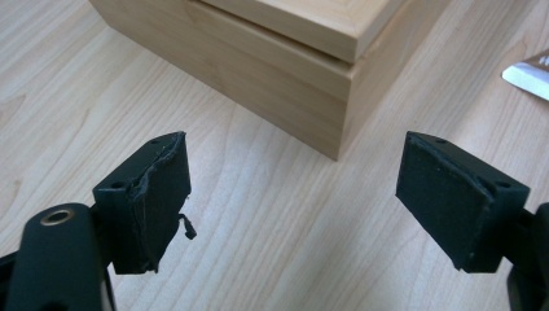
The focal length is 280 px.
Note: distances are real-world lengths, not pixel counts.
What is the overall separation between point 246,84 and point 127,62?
0.123m

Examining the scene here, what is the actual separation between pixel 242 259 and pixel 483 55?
0.196 metres

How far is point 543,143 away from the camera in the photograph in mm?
153

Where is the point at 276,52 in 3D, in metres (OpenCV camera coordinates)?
(0.001, -0.042, 0.113)

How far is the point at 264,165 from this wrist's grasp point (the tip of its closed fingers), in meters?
0.060

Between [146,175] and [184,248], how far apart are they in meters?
0.099

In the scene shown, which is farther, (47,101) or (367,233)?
(47,101)

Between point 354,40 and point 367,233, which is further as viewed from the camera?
point 367,233

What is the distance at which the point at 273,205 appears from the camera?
0.158m

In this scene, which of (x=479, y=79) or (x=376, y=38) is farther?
(x=479, y=79)

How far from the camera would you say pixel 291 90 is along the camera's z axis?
0.425 feet

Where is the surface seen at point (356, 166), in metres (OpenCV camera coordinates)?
(0.047, 0.006, 0.161)

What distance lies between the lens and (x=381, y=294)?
0.437ft

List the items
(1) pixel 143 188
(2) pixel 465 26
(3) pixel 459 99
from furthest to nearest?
(2) pixel 465 26, (3) pixel 459 99, (1) pixel 143 188

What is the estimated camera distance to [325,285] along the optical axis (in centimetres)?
13.8

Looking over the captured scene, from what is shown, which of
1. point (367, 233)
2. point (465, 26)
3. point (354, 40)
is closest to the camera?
point (354, 40)

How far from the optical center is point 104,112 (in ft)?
0.665

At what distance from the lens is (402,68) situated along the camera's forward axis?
179mm

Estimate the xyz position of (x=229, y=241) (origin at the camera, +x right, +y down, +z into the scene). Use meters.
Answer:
(-0.024, 0.047, 0.153)

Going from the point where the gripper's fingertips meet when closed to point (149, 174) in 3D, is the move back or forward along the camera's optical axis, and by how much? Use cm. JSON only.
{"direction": "back", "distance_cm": 4.2}

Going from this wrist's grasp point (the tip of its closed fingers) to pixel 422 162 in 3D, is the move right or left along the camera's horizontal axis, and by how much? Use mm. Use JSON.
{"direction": "right", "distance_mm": 31}

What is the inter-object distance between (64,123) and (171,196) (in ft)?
0.586

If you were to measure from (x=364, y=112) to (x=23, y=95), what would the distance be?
258 mm

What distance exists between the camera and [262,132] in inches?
7.03

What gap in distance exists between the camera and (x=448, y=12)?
198 mm

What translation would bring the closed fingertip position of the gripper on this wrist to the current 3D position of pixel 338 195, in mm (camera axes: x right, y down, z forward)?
(26, 20, 44)

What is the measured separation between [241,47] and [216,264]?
110 mm
